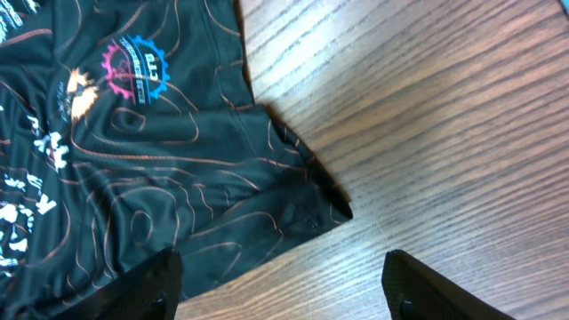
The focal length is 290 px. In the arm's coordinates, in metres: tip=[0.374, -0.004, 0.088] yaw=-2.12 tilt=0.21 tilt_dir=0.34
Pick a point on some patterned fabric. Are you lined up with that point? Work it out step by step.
Patterned fabric: pixel (153, 164)
Going straight down, the gripper lands at: (306, 175)
Error right in the image ≈ -0.101 m
Error up in the image ≈ 0.002 m
Image right, in the arm's axes = (cos(yaw), sin(yaw)) = (cos(-2.12), sin(-2.12)) = (-0.522, -0.853)
Image up, in the arm's axes = (-sin(yaw), cos(yaw)) = (0.853, -0.522)
Move = error right × image right + error up × image up = -0.101 × (-0.522, -0.853) + 0.002 × (0.853, -0.522) = (0.054, 0.085) m
Goal = tip + move = (0.374, -0.004) + (0.054, 0.085) = (0.428, 0.081) m
Distance to move = √(0.054² + 0.085²) = 0.101 m
Lined up (within 0.02 m)? 0.101 ≥ 0.02, so no
